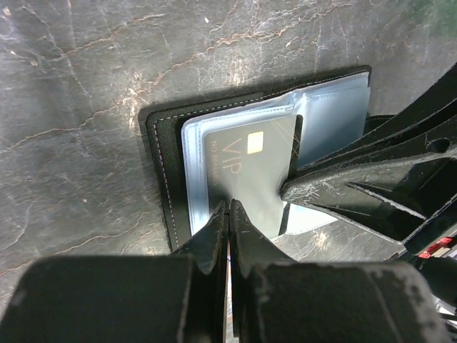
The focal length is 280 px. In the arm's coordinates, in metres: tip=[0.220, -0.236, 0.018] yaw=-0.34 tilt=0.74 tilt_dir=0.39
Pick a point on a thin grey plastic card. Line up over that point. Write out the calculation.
Thin grey plastic card: pixel (250, 164)
Where the gripper would land: (216, 200)
Error right in the picture ≈ 0.014 m
Error up in the picture ≈ 0.022 m
Picture right, in the arm's axes = (cos(yaw), sin(yaw)) = (cos(-0.34), sin(-0.34)) = (0.943, -0.333)
Picture up, in the arm's axes = (-sin(yaw), cos(yaw)) = (0.333, 0.943)
Move = error right × picture right + error up × picture up = 0.014 × (0.943, -0.333) + 0.022 × (0.333, 0.943) = (0.021, 0.016) m
Goal = tip + move = (0.220, -0.236) + (0.021, 0.016) = (0.241, -0.220) m
Length of the move = √(0.021² + 0.016²) = 0.026 m
Already lined up (within 0.02 m)? 0.026 ≥ 0.02, so no
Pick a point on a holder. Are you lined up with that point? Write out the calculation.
Holder: pixel (161, 156)
Where the gripper would land: (216, 200)
Error right in the picture ≈ -0.032 m
Error up in the picture ≈ 0.034 m
Picture right, in the arm's axes = (cos(yaw), sin(yaw)) = (cos(-0.34), sin(-0.34)) = (0.943, -0.333)
Picture up, in the arm's axes = (-sin(yaw), cos(yaw)) = (0.333, 0.943)
Move = error right × picture right + error up × picture up = -0.032 × (0.943, -0.333) + 0.034 × (0.333, 0.943) = (-0.019, 0.043) m
Goal = tip + move = (0.220, -0.236) + (-0.019, 0.043) = (0.201, -0.193) m
Length of the move = √((-0.019)² + 0.043²) = 0.047 m
Lined up (within 0.02 m)? 0.047 ≥ 0.02, so no
